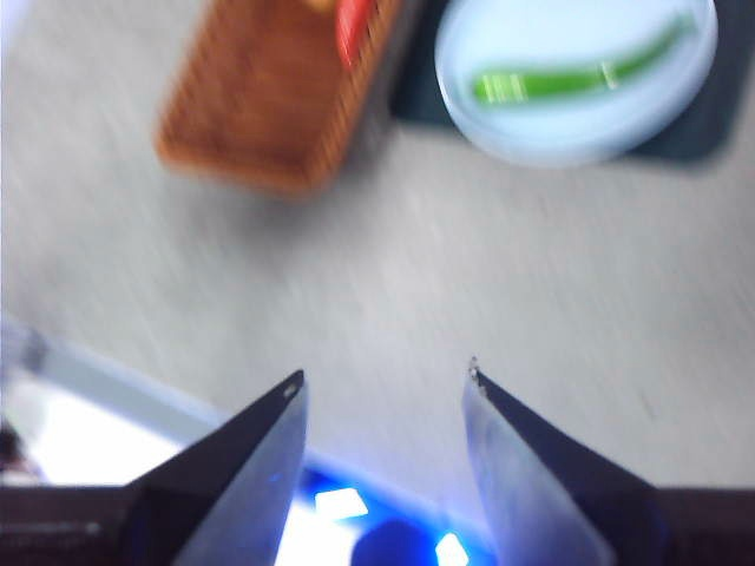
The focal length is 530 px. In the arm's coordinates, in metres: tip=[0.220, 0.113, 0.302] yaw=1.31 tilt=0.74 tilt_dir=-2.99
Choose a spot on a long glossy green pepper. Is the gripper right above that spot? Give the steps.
Long glossy green pepper: at (497, 87)
Going straight down, the gripper lands at: (519, 434)
Error right in the picture ≈ 0.000 m
Error up in the picture ≈ 0.274 m
Picture right, in the arm's axes = (cos(yaw), sin(yaw)) = (cos(1.31), sin(1.31)) = (0.258, 0.966)
Picture up, in the arm's axes = (-sin(yaw), cos(yaw)) = (-0.966, 0.258)
Move = error right * picture right + error up * picture up = 0.000 * (0.258, 0.966) + 0.274 * (-0.966, 0.258) = (-0.265, 0.071) m
Goal = tip + move = (0.220, 0.113) + (-0.265, 0.071) = (-0.045, 0.184) m
Length of the move = sqrt((-0.265)^2 + 0.071^2) = 0.274 m
Lined up (within 0.02 m)? 0.274 >= 0.02, so no
